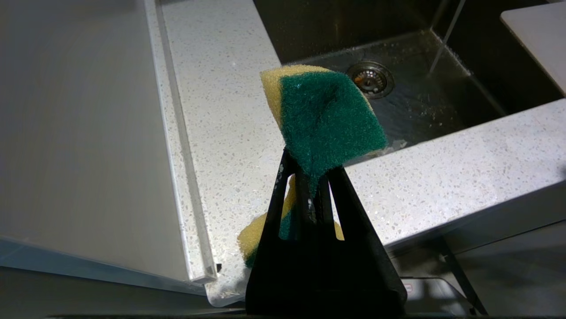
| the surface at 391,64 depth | 73.2 centimeters. |
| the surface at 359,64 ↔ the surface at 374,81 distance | 6.5 centimeters. |
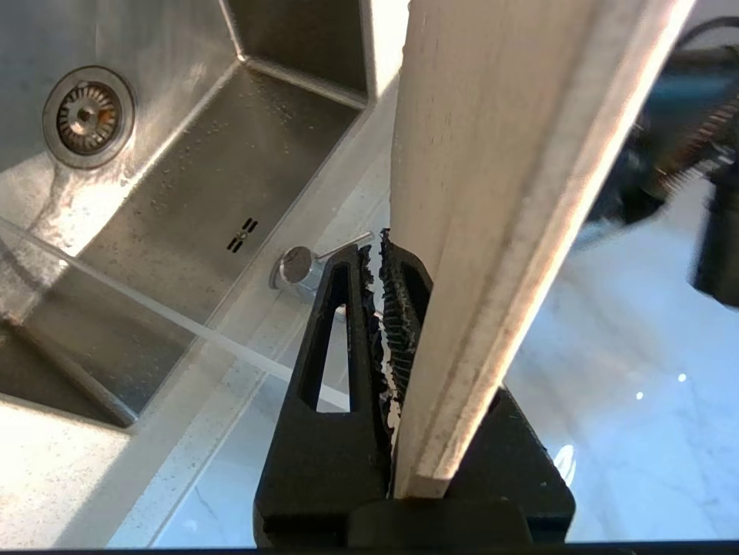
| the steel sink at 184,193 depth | 62.1 centimeters. |
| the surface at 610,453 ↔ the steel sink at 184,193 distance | 59.7 centimeters. |
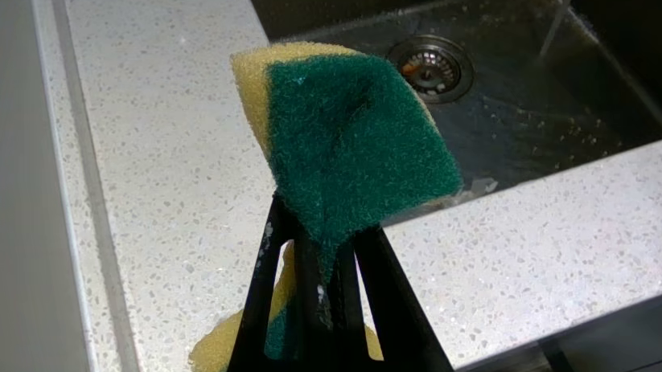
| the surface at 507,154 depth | 67.7 centimeters. |
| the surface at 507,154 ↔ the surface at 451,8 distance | 25.6 centimeters. |
